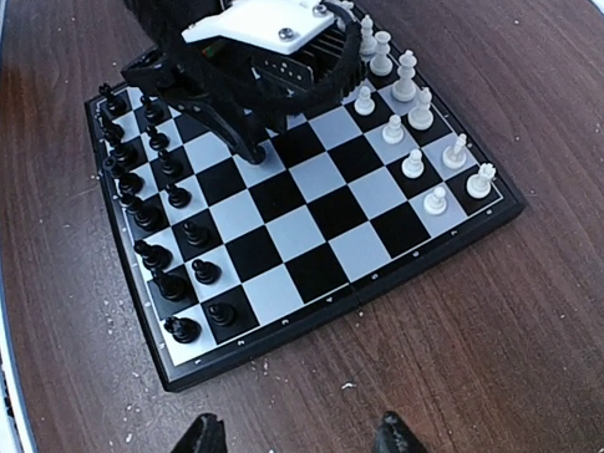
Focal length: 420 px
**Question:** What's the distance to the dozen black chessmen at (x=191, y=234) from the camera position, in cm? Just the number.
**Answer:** 28.1

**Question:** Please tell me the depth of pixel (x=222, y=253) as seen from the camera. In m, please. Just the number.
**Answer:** 0.289

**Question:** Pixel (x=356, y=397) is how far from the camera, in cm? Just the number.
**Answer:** 26.0

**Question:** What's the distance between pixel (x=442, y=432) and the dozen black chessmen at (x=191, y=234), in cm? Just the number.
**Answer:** 21.5

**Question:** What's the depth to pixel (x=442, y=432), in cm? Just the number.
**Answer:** 24.5

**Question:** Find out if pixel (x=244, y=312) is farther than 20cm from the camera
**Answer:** yes

